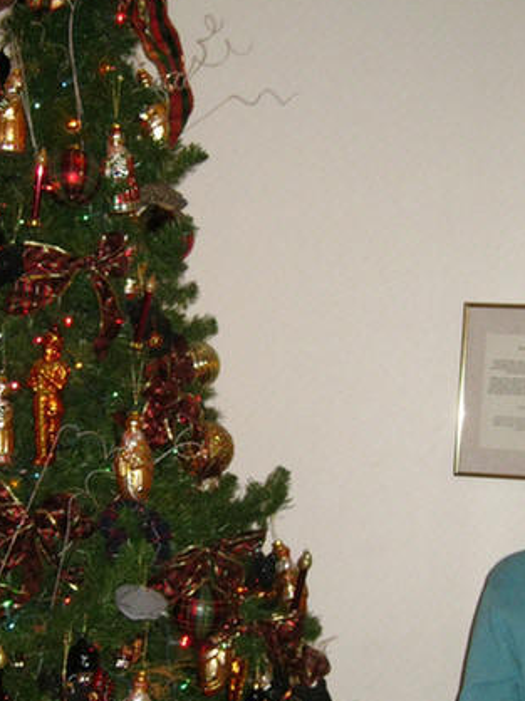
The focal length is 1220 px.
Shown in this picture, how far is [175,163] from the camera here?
252cm

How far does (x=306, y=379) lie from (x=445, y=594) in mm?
627

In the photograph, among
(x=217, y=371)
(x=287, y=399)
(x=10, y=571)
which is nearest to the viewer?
(x=10, y=571)

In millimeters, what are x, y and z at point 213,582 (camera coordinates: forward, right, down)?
(2224, -89, 430)

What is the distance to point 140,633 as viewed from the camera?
7.07 ft

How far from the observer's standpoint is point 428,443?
2987 mm

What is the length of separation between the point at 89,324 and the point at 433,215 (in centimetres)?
102

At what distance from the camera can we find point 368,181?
121 inches

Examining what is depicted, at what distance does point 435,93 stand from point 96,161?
0.98 metres

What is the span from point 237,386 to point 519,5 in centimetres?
110

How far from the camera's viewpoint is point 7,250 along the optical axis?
91.5 inches

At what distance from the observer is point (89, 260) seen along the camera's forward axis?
234 centimetres

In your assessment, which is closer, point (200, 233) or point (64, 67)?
point (64, 67)

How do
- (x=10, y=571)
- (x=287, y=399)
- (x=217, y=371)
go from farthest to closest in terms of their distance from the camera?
(x=287, y=399)
(x=217, y=371)
(x=10, y=571)

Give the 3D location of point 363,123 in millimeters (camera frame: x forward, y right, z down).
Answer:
(3089, 239, -542)

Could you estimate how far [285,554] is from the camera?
2.49 meters

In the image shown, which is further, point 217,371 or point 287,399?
point 287,399

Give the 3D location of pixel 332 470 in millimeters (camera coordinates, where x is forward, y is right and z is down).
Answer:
(3018, 173, 298)

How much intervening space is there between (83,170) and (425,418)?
108 centimetres

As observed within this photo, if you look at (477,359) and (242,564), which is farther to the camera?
(477,359)

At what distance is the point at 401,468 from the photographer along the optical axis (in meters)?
2.99

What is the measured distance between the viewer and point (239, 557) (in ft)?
7.53

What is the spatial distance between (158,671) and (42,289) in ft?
2.47
